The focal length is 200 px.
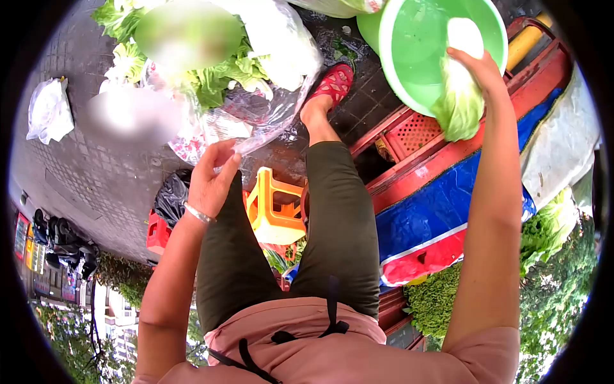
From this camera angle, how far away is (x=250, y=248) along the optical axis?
435 mm

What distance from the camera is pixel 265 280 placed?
0.390 m

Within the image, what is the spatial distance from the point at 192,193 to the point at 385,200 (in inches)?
21.30

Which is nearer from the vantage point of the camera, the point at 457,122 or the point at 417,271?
the point at 457,122

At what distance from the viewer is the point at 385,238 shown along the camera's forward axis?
55.1 centimetres

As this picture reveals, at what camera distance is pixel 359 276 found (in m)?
0.344

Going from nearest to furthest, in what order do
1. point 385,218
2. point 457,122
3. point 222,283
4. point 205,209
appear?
point 205,209 → point 457,122 → point 222,283 → point 385,218

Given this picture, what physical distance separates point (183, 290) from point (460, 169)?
629 millimetres

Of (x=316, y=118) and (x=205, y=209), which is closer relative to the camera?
(x=205, y=209)

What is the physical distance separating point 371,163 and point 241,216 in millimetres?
627

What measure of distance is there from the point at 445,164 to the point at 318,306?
0.496 m

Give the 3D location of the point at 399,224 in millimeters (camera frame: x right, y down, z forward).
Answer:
(269, 91, 534)

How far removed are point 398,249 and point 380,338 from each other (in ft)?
0.902

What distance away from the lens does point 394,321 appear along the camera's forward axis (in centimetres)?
84.6

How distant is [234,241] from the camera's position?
16.44 inches

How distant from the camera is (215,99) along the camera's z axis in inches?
19.88

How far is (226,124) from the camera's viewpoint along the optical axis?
0.553 meters

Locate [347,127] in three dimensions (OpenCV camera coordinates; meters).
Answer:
(0.165, -0.278, 0.782)

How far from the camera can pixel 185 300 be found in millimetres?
221

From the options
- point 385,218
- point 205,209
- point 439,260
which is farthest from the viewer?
point 385,218

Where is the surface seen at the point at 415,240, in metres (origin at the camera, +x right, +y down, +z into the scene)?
(0.303, 0.132, 0.487)

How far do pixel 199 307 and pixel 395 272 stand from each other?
528mm
